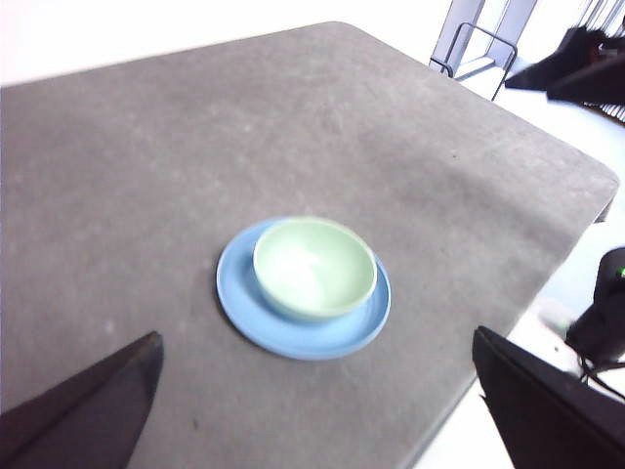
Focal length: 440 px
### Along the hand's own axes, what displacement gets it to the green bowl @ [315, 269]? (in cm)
Left by 0.6 centimetres, down by 16.0 centimetres, forward by 39.3 centimetres

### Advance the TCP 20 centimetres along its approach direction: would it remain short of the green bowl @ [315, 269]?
Yes

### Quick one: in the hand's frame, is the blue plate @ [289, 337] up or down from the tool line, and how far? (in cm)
Down by 19.6 centimetres

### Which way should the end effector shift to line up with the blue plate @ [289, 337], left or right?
Left

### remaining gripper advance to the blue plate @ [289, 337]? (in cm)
29.7 centimetres

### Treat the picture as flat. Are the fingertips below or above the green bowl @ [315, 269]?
Below

